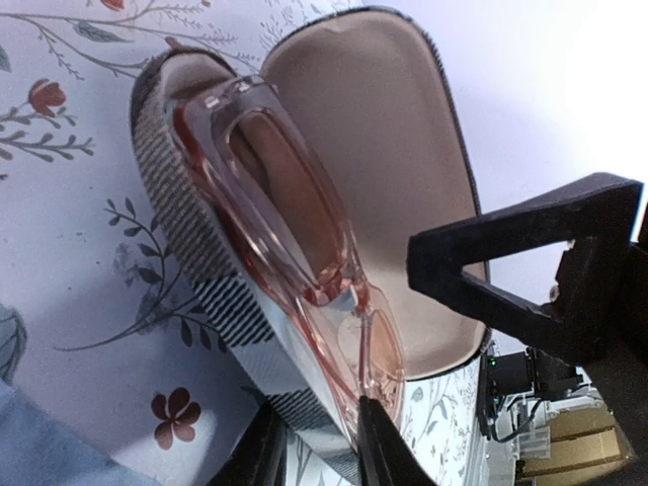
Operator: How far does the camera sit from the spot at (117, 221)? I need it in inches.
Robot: 3.2
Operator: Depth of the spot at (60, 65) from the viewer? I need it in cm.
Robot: 7.2
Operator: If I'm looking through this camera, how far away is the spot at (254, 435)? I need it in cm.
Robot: 7.0
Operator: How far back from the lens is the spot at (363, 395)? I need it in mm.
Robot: 90
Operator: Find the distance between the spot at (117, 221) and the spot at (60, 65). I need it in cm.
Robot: 5.1
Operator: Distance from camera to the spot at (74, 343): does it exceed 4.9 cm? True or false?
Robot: true
